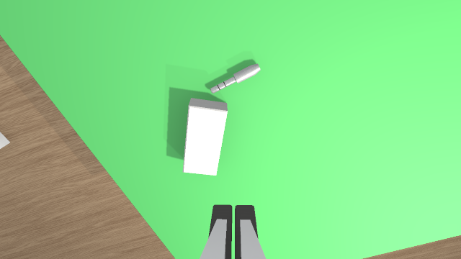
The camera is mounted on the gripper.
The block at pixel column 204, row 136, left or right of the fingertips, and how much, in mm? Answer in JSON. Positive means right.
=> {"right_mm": -34}
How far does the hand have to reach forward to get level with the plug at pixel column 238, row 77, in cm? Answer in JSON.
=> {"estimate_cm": 17.1}
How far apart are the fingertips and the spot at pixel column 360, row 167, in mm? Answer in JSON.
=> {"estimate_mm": 293}
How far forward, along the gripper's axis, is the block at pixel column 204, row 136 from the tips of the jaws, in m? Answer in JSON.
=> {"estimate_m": 0.165}
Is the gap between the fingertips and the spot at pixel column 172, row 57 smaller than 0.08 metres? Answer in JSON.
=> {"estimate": false}
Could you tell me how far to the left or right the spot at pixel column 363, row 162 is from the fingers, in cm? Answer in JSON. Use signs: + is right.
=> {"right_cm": 17.8}
